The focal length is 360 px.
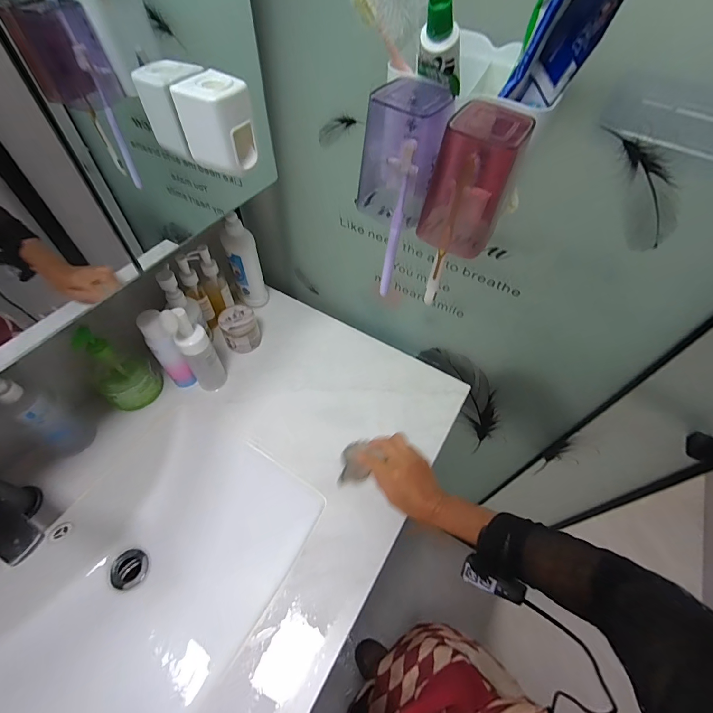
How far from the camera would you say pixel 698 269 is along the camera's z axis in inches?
15.54

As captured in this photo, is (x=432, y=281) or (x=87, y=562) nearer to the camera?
(x=432, y=281)

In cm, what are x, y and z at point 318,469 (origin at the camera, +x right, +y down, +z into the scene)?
(-6.0, 17.5, 56.1)

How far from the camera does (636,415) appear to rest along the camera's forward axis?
0.60m

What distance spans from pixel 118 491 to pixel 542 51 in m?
0.76

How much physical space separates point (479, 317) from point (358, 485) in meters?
0.33

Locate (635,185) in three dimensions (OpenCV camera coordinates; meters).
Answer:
(0.266, -0.164, 0.347)

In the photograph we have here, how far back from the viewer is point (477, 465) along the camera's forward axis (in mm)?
855

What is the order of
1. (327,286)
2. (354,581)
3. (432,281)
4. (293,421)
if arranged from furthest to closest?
1. (327,286)
2. (293,421)
3. (354,581)
4. (432,281)

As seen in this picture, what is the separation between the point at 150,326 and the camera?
506 millimetres

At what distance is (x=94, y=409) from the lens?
598 mm

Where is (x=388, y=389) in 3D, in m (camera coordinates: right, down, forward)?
(0.056, 0.057, 0.638)

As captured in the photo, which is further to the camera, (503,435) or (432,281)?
(503,435)

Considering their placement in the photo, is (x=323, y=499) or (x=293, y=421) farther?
(x=293, y=421)

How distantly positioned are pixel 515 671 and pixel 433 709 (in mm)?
912

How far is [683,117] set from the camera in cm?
29.7

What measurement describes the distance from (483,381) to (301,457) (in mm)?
351

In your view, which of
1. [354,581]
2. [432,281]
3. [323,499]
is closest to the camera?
[432,281]

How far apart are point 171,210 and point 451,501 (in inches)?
32.87

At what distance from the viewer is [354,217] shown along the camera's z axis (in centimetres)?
55.3

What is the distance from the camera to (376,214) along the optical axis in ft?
1.73

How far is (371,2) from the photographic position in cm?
27.9

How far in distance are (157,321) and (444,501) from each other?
452 mm
